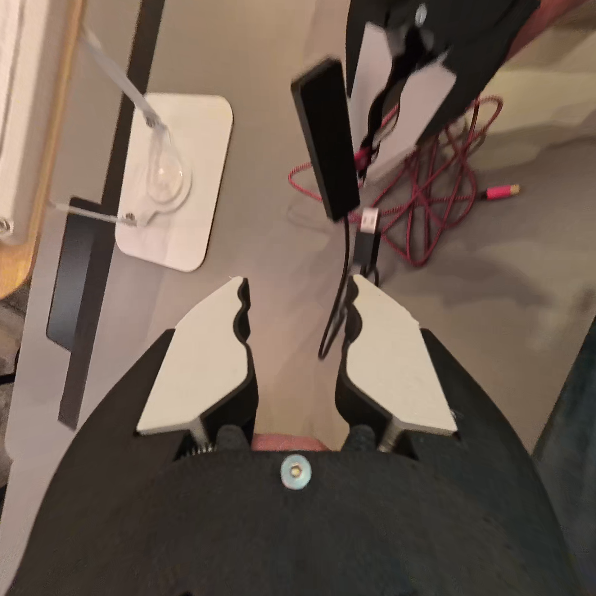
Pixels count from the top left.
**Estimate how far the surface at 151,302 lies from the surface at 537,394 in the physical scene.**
Taking depth into account, the surface at 537,394 and the surface at 151,302 are 18.4 in apart.

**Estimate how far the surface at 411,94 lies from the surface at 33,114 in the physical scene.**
Taking depth into account, the surface at 33,114 and the surface at 411,94 are 10.1 in apart.

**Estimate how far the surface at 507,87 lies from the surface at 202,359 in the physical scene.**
Taking depth into account, the surface at 202,359 and the surface at 507,87 are 13.6 in apart.

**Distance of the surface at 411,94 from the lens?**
The camera is separated from the surface at 411,94 by 6.1 in.

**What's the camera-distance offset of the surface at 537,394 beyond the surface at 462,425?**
Relative to the camera, the surface at 537,394 is deeper than the surface at 462,425 by 6.7 in.

